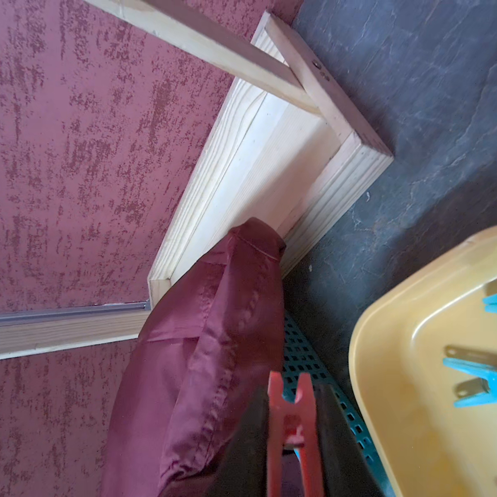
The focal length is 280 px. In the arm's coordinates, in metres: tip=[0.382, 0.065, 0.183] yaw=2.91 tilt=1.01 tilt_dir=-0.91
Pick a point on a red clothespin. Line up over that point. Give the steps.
Red clothespin: pixel (290, 429)
Where the gripper would land: (471, 335)
Offset right in the picture ≈ 0.017 m (as if seen from straight overhead; perspective puts the point's pixel left of the landing spot)
Offset up in the picture ≈ 0.003 m
Picture right, in the arm's axes = (cos(yaw), sin(yaw)) = (cos(2.91), sin(2.91)) = (-0.973, 0.230)
Picture up, in the arm's axes = (-sin(yaw), cos(yaw)) = (-0.230, -0.973)
Move = offset right * picture right + offset up * picture up = 0.017 * (-0.973, 0.230) + 0.003 * (-0.230, -0.973) = (-0.017, 0.001) m
Goal = tip + move = (0.382, 0.065) + (-0.017, 0.001) = (0.365, 0.066) m
Length of the move = sqrt((-0.017)^2 + 0.001^2) = 0.017 m
Lined up to begin with (within 0.02 m)? 0.017 < 0.02, so yes
